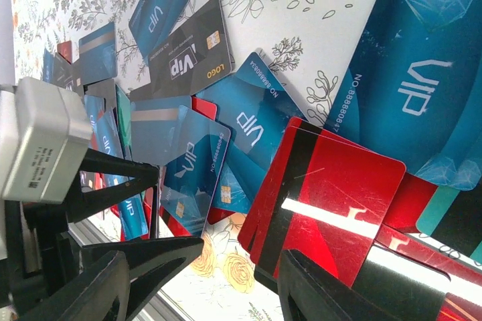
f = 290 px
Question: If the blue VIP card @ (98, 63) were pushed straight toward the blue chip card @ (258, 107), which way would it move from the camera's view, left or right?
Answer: Right

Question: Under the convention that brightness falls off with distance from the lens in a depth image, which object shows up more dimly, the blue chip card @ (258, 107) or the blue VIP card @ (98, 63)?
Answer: The blue VIP card

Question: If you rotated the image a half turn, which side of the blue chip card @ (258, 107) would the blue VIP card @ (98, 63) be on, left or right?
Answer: Right

